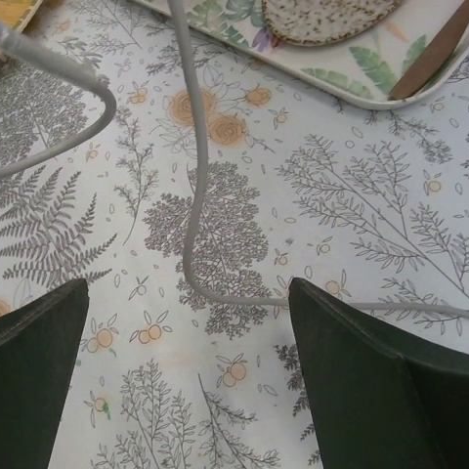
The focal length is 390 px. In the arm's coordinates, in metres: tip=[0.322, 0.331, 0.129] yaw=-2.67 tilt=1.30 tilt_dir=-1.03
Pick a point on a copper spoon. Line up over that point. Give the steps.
Copper spoon: pixel (441, 48)
Going straight down, the gripper lands at: (228, 336)
Gap right in the picture ≈ 0.168 m
Gap up in the picture ≈ 0.199 m
Picture right, in the arm's axes = (cos(yaw), sin(yaw)) = (cos(-2.67), sin(-2.67)) = (-0.891, -0.454)
Picture up, in the arm's axes = (-sin(yaw), cos(yaw)) = (0.454, -0.891)
Move = gap right · picture right + gap up · picture up = 0.168 · (-0.891, -0.454) + 0.199 · (0.454, -0.891) = (-0.059, -0.254) m
New position = tip + move = (0.322, 0.331) + (-0.059, -0.254) = (0.263, 0.077) m
Length of the move = √((-0.059)² + (-0.254)²) = 0.261 m
Lined up to begin with (within 0.02 m)? 0.261 ≥ 0.02, so no
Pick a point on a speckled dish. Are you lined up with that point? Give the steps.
Speckled dish: pixel (300, 21)
Going straight down, the gripper lands at: (228, 336)
Gap right in the picture ≈ 0.072 m
Gap up in the picture ≈ 0.246 m
Picture right, in the arm's axes = (cos(yaw), sin(yaw)) = (cos(-2.67), sin(-2.67)) = (-0.891, -0.454)
Picture up, in the arm's axes = (-sin(yaw), cos(yaw)) = (0.454, -0.891)
Move = gap right · picture right + gap up · picture up = 0.072 · (-0.891, -0.454) + 0.246 · (0.454, -0.891) = (0.048, -0.252) m
New position = tip + move = (0.322, 0.331) + (0.048, -0.252) = (0.370, 0.079) m
Length of the move = √(0.048² + (-0.252)²) = 0.257 m
Lined up (within 0.02 m)? 0.257 ≥ 0.02, so no
